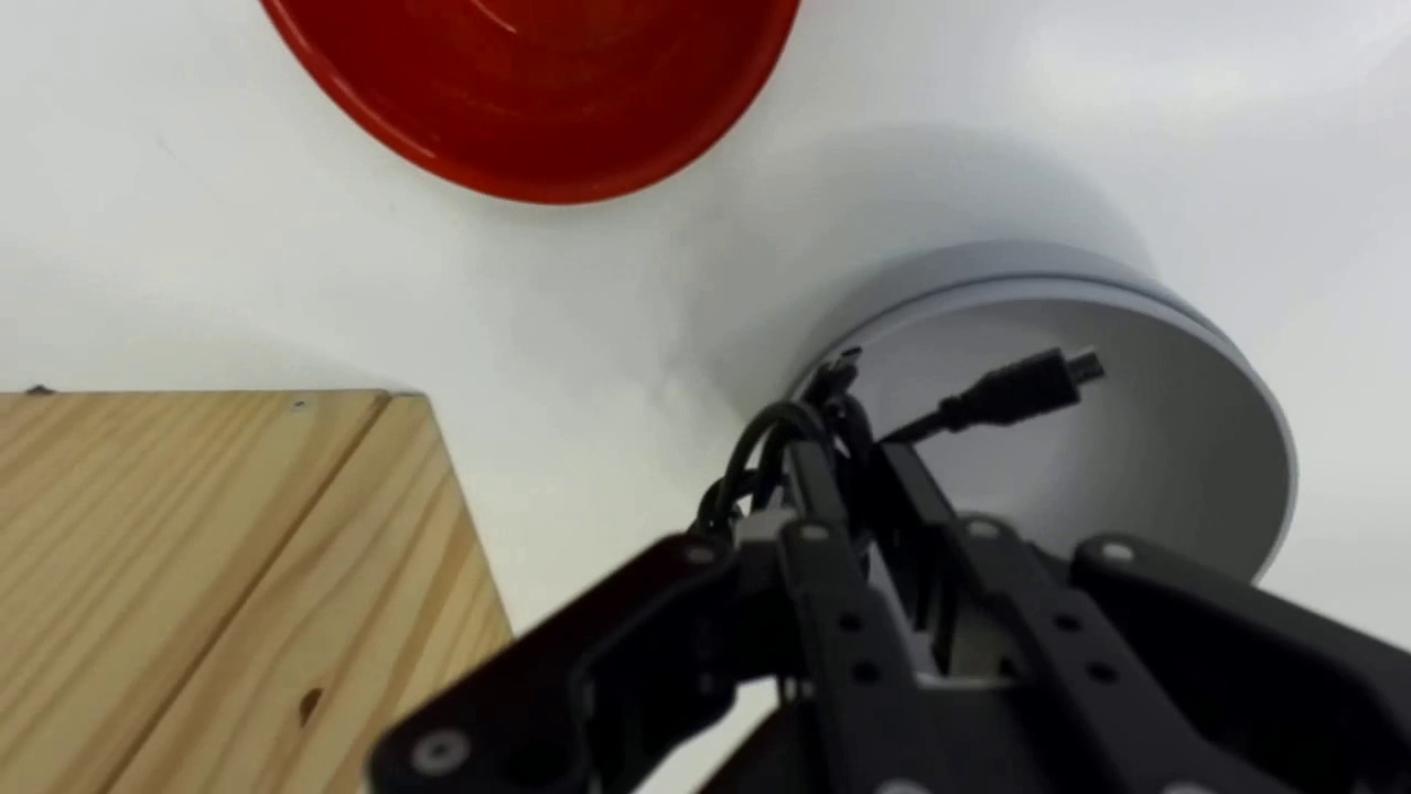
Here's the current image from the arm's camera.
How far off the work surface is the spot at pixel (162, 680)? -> Its height is 0.162 m.
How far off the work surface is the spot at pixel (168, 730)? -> Its height is 0.175 m.
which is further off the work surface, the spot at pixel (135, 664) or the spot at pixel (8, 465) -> It's the spot at pixel (135, 664).
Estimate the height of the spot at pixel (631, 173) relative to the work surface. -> It's 0.047 m up.
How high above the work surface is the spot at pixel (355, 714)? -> It's 0.137 m up.
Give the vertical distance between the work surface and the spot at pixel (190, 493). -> It's 0.078 m up.
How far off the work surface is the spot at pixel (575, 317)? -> It's 0.000 m up.
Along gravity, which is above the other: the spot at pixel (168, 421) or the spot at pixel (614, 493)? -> The spot at pixel (168, 421) is higher.
